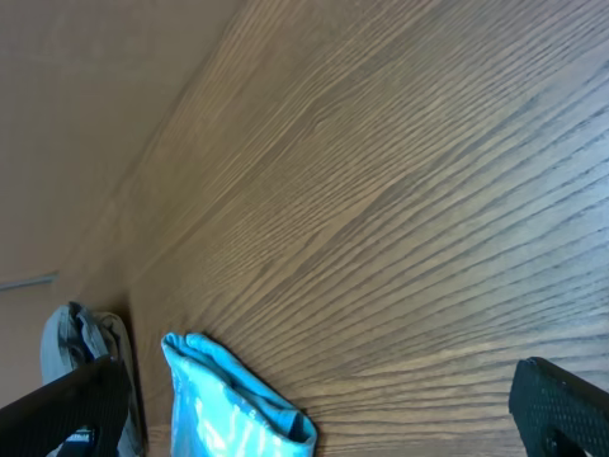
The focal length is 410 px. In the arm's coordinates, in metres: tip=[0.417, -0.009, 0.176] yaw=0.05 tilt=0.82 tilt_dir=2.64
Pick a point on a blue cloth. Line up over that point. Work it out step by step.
Blue cloth: at (235, 419)
Spot straight below the gripper: (544, 282)
Offset right in the image ≈ -0.269 m
Offset up in the image ≈ -0.166 m
Image right, in the arm's axes = (cos(yaw), sin(yaw)) = (cos(0.05), sin(0.05)) = (0.999, 0.050)
Image up, in the arm's axes = (-sin(yaw), cos(yaw)) = (-0.050, 0.999)
Move = offset right × image right + offset up × image up = -0.269 × (0.999, 0.050) + (-0.166) × (-0.050, 0.999) = (-0.260, -0.179) m
Target = tip + move = (0.417, -0.009) + (-0.260, -0.179) = (0.157, -0.188) m
Length of the move = √((-0.260)² + (-0.179)²) = 0.316 m
Lined up already (within 0.02 m)? 0.316 ≥ 0.02, so no
